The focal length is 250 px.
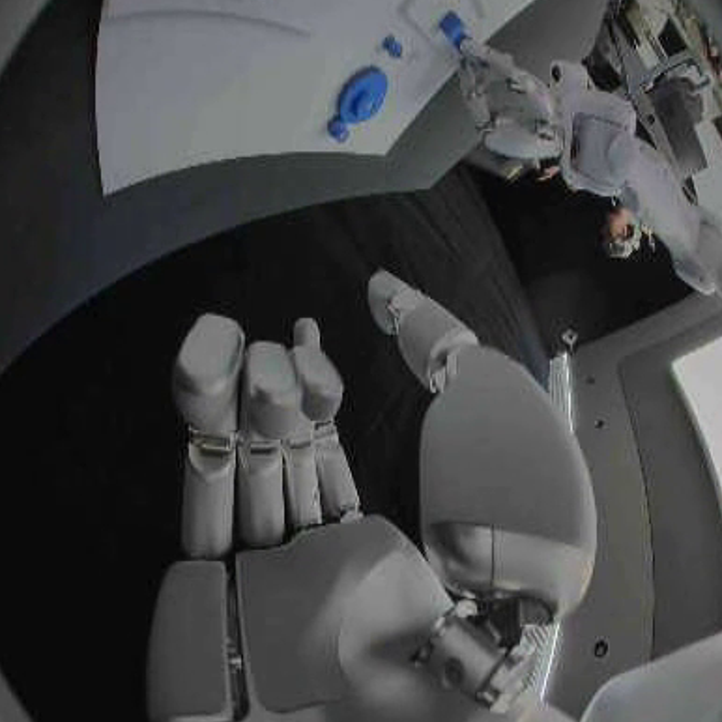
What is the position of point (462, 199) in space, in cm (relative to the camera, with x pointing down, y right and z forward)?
(-105.9, 82.3, 181.1)

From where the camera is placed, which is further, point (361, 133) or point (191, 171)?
point (361, 133)

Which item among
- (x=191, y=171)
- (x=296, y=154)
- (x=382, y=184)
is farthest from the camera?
(x=382, y=184)

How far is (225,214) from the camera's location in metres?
0.254

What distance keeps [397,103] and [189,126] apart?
0.850 feet

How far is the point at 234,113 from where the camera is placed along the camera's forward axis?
151 mm

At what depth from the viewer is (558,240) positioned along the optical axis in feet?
7.573

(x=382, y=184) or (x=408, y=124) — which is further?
(x=382, y=184)

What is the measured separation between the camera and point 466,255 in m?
1.671

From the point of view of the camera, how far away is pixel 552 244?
235.6cm

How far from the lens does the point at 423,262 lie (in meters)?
1.214

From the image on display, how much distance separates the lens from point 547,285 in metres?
2.569

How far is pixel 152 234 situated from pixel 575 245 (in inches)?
138.42

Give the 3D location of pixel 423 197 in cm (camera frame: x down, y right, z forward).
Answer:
(-75.7, 35.8, 132.3)

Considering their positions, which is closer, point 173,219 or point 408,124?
point 173,219

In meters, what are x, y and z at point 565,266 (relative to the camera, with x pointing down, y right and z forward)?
(-0.930, 2.441, 2.370)

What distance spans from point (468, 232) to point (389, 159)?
1.626 metres

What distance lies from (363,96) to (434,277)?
114.7 centimetres

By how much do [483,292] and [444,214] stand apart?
2.060 ft

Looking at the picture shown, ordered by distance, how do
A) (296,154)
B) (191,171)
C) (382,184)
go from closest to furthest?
(191,171) → (296,154) → (382,184)

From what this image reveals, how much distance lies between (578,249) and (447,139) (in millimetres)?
2984

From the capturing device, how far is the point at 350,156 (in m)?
0.332

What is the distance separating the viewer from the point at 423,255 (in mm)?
1224
